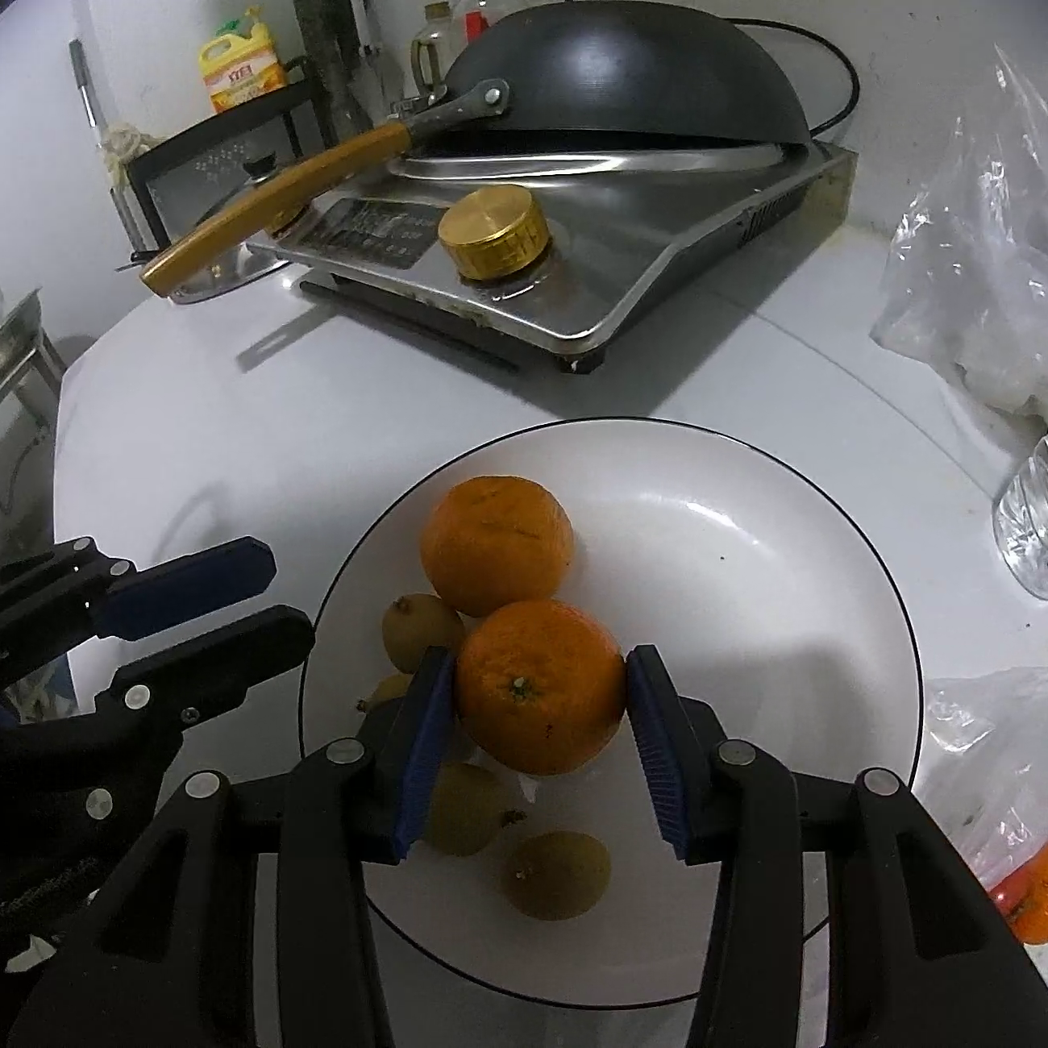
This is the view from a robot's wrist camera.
Tell me: right or left, which way does the white plate at pixel [714, 555] have to move to be centred across the width of the photo?
left
Pick the white plate at pixel [714, 555] as your reference: is the orange at pixel [539, 671] to the left or to the right in the frame?
left
Is the orange at pixel [539, 671] too wide for a 55 mm grip? True or false?
false
Is the orange at pixel [539, 671] a place that the white plate at pixel [714, 555] reaches by moving closer to the camera or farther from the camera?
closer
